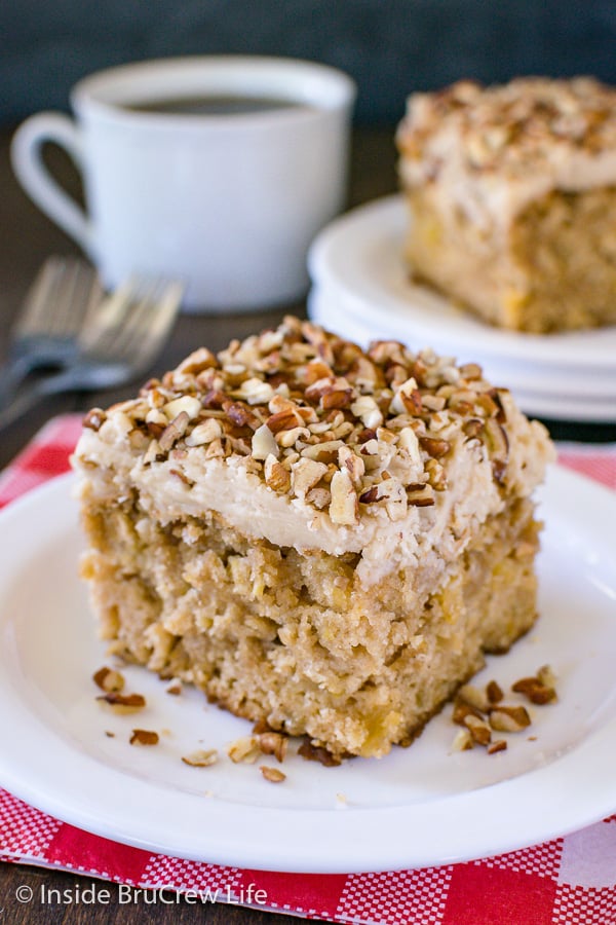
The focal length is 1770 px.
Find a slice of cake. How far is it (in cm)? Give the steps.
Position in the image: (315, 531)
Endpoints: (81, 507), (533, 548)
Size in the image = √((533 - 81)² + (548 - 507)²) = 454 px
Physical size ≈ 9.1 cm
Distance = focal length × physical size / size in the image = 1770 × 9.1 / 454 = 35.5 cm
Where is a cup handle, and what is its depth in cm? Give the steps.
Position in the image: (44, 178)
Endpoints: (33, 115), (90, 256)
Size in the image = √((90 - 33)² + (256 - 115)²) = 152 px
Physical size ≈ 4.8 cm
Distance = focal length × physical size / size in the image = 1770 × 4.8 / 152 = 55.9 cm
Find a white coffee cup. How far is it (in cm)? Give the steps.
Position in the image: (199, 173)
Endpoints: (14, 170), (344, 173)
Size in the image = √((344 - 14)² + (173 - 170)²) = 330 px
Physical size ≈ 10.1 cm
Distance = focal length × physical size / size in the image = 1770 × 10.1 / 330 = 54.2 cm
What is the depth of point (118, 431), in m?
0.353
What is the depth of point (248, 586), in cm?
35.0
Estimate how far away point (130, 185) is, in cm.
52.8
